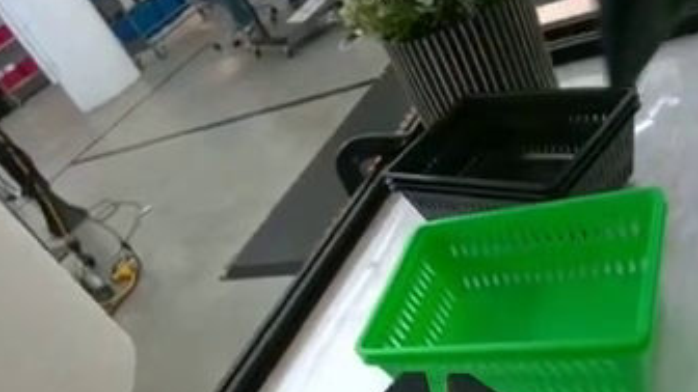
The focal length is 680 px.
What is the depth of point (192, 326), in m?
2.411
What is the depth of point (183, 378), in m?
2.174
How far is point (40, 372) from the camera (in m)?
0.200
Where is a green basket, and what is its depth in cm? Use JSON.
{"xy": [516, 308], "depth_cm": 42.6}
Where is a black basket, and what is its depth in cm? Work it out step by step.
Pixel: (520, 150)
Opposite edges: (391, 167), (633, 128)
Apparent size = √((633 − 391)² + (167 − 128)²) = 245 px
True size ≈ 17.7 cm
Depth = focal length × true size ÷ apparent size = 680 × 17.7 ÷ 245 = 49.1 cm
